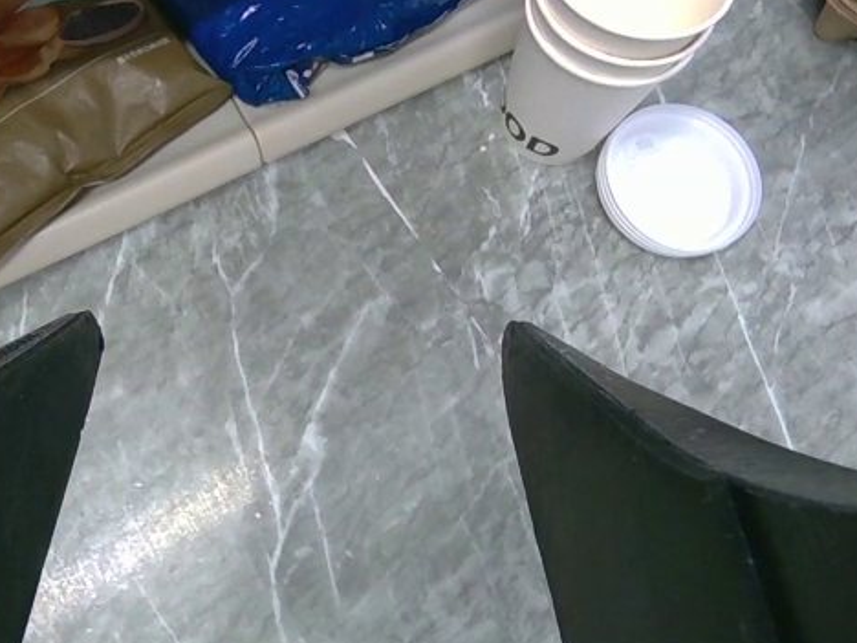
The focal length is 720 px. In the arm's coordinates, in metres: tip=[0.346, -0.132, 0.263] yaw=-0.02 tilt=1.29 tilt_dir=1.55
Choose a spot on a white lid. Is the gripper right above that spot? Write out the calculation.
White lid: at (680, 182)
Where the gripper would land: (309, 472)
Error right in the picture ~ 0.217 m
Error up in the picture ~ 0.166 m
Picture right, in the arm's axes = (cos(yaw), sin(yaw)) = (cos(-0.02), sin(-0.02)) = (1.000, -0.020)
Picture up, in the arm's axes = (-sin(yaw), cos(yaw)) = (0.020, 1.000)
Move = error right * picture right + error up * picture up = 0.217 * (1.000, -0.020) + 0.166 * (0.020, 1.000) = (0.220, 0.162) m
Target = tip + move = (0.346, -0.132) + (0.220, 0.162) = (0.566, 0.030) m
Length of the move = sqrt(0.220**2 + 0.162**2) = 0.273 m
Lined up (within 0.02 m)? 0.273 >= 0.02, so no
